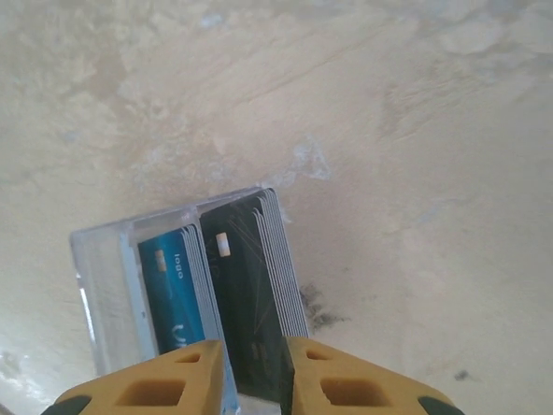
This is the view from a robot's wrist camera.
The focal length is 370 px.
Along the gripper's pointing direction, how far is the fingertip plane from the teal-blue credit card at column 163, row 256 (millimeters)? 86 mm
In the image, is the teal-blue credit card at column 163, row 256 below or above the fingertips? above
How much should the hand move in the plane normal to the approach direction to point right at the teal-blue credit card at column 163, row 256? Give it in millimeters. left 45 mm / down 25 mm
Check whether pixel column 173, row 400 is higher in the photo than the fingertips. no
